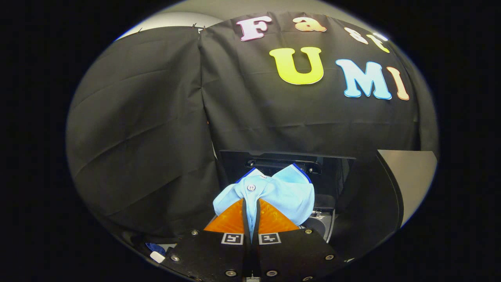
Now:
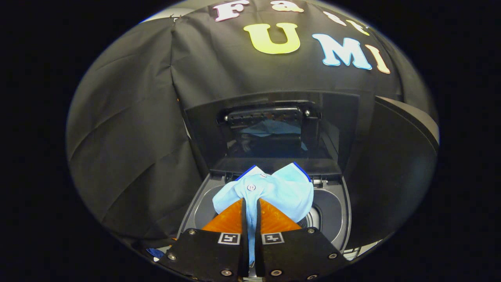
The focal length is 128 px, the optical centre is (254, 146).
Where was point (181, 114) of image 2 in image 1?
[210, 136]
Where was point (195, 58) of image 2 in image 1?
[225, 83]
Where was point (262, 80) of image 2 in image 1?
[286, 112]
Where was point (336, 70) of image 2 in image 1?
[357, 102]
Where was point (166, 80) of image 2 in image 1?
[197, 103]
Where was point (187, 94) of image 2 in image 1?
[216, 119]
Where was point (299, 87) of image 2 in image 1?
[319, 120]
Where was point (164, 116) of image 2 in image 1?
[195, 137]
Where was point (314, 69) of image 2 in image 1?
[335, 101]
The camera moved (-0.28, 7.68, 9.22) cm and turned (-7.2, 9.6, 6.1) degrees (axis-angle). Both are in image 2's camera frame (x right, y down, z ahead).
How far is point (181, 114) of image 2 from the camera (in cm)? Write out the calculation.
In image 1: (210, 136)
Lens distortion: too large to triangulate
Depth by eye ~ 63.8 cm
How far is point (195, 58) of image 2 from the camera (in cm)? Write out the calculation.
In image 1: (225, 83)
Lens distortion: too large to triangulate
Depth by eye ~ 50.2 cm
